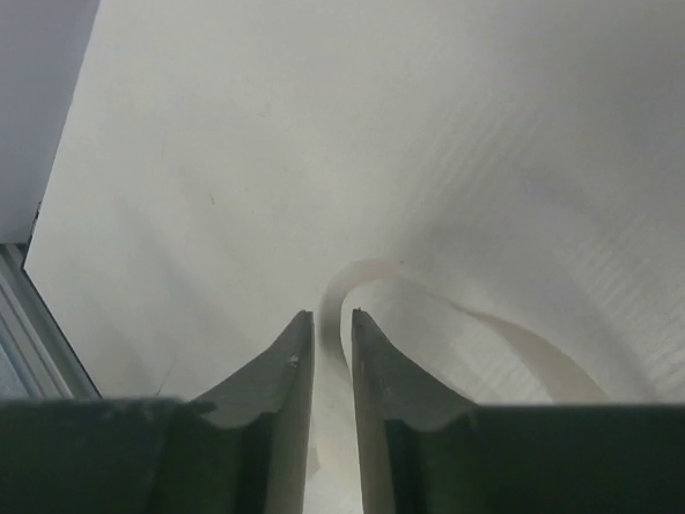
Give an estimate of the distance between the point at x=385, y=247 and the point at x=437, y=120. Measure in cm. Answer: Around 6.0 centimetres, point to point.
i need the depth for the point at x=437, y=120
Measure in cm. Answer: 19.7 centimetres or so.
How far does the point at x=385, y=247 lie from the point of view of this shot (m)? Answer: I'd say 0.214 metres.
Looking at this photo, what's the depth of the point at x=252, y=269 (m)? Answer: Close to 0.258 metres.
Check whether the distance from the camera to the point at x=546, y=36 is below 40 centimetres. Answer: Yes.
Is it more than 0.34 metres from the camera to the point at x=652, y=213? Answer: No.
